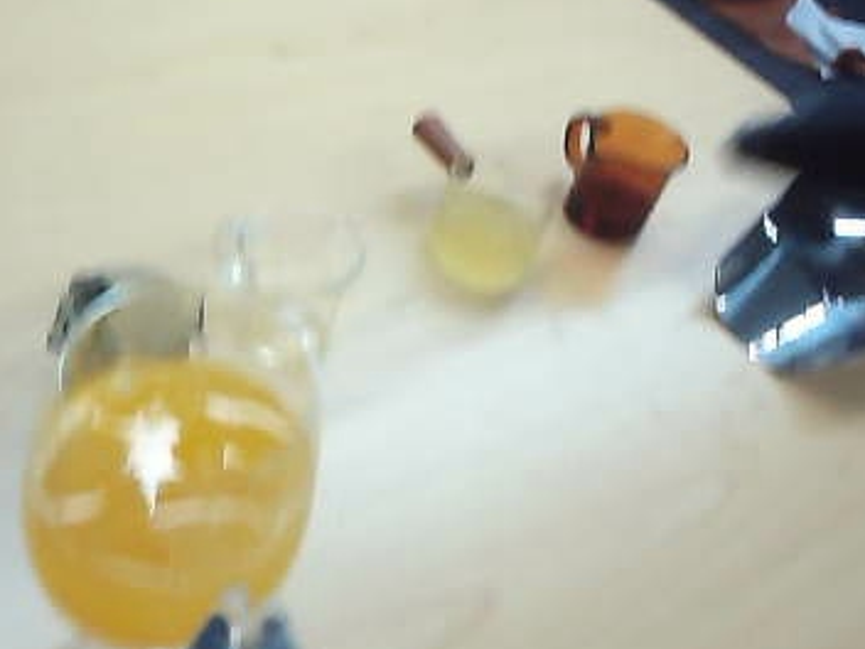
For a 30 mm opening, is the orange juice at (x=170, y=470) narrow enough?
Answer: No.
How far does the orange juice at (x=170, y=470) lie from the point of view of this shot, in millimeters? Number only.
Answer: 279
